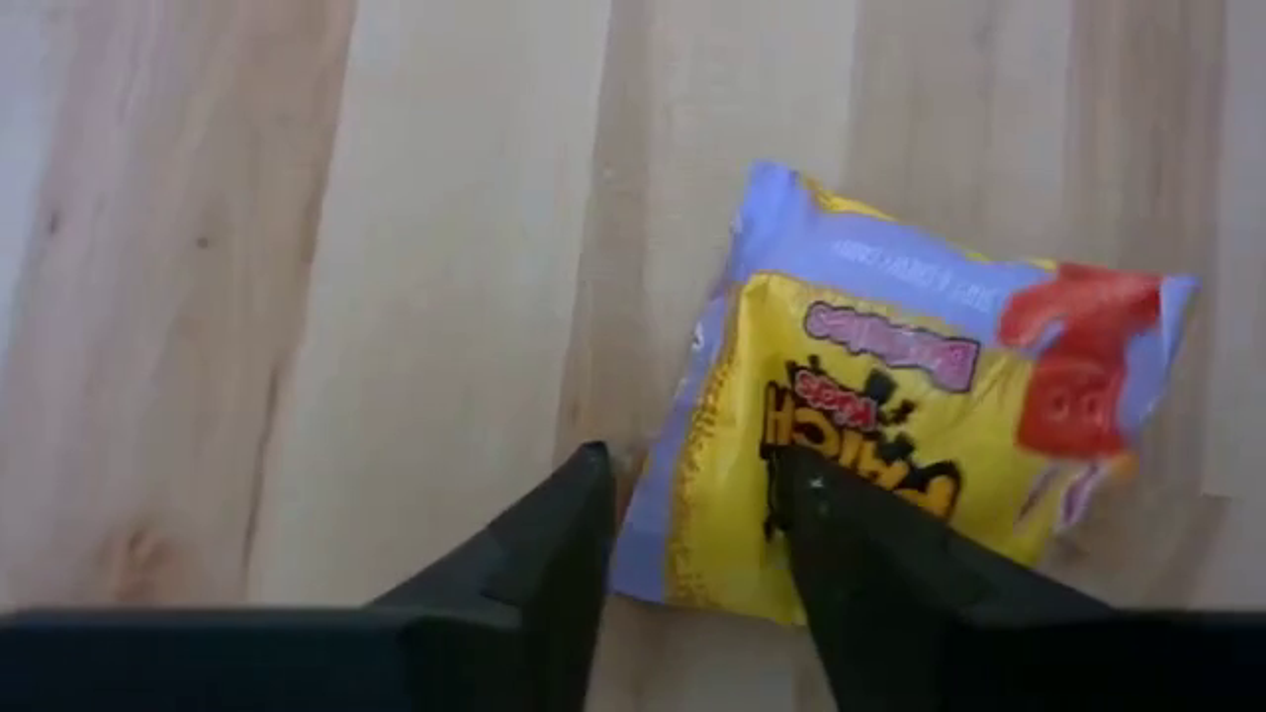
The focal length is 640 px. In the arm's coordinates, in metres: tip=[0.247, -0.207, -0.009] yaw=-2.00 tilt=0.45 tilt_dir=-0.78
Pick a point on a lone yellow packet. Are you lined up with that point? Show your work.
Lone yellow packet: at (901, 445)
Spot straight below the gripper: (697, 473)
Offset right in the picture: about 0.021 m
Offset up in the picture: about 0.005 m
Picture right, in the arm's axes = (cos(yaw), sin(yaw)) = (cos(-2.00), sin(-2.00)) = (-0.416, -0.909)
Picture up, in the arm's axes = (-sin(yaw), cos(yaw)) = (0.909, -0.416)
Move = offset right * picture right + offset up * picture up = 0.021 * (-0.416, -0.909) + 0.005 * (0.909, -0.416) = (-0.004, -0.021) m
New position = tip + move = (0.247, -0.207) + (-0.004, -0.021) = (0.243, -0.228) m
Distance to move = sqrt((-0.004)^2 + (-0.021)^2) = 0.021 m
Lined up (within 0.02 m)? 0.021 >= 0.02, so no
